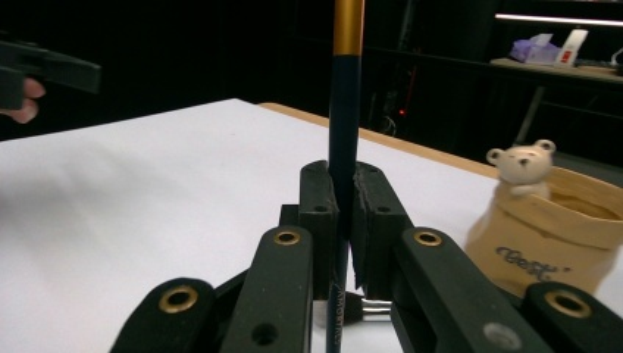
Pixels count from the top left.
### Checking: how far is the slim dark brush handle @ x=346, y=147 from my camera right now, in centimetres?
8.0 centimetres.

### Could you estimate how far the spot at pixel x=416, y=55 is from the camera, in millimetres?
1089 millimetres.

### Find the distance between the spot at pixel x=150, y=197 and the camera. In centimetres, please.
31.1 centimetres.

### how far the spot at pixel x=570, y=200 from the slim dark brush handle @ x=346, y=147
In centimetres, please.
23.6 centimetres.

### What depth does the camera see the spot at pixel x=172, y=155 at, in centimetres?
39.9 centimetres.

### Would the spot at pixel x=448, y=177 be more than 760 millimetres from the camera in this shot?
No.

